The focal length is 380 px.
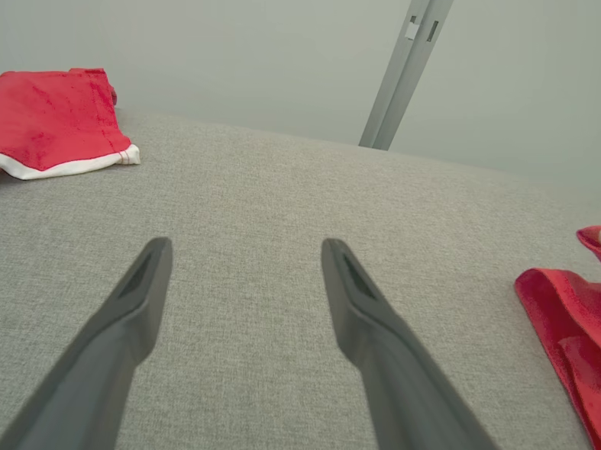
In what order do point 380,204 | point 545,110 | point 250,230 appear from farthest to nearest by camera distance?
point 545,110 > point 380,204 > point 250,230

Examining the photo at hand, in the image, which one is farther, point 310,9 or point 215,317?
point 310,9

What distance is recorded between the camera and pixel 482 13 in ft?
2.283

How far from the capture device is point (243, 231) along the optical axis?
0.272 m

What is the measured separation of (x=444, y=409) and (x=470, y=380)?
18.5 centimetres

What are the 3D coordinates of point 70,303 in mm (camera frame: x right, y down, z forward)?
(-125, 43, 186)

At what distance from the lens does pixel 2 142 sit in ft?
0.786

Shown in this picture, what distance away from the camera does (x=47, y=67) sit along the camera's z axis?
1.993 feet

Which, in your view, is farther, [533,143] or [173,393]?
[533,143]

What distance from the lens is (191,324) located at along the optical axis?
19.9 cm

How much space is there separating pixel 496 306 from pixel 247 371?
190mm

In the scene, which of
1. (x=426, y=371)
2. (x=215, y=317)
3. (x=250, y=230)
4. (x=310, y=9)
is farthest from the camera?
(x=310, y=9)

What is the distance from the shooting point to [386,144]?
0.841m

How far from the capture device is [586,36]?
743 millimetres

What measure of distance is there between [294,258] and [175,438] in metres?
0.139

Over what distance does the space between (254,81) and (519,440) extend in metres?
0.662

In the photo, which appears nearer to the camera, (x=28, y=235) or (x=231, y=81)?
(x=28, y=235)

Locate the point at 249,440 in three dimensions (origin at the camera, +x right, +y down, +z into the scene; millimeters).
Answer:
(-23, 99, 166)

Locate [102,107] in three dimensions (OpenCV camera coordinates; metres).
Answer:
(-0.194, -0.117, 0.343)

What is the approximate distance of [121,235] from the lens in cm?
23.5

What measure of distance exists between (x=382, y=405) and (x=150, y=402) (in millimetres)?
133

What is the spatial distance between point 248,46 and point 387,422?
0.702 m

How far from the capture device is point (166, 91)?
68.3 centimetres
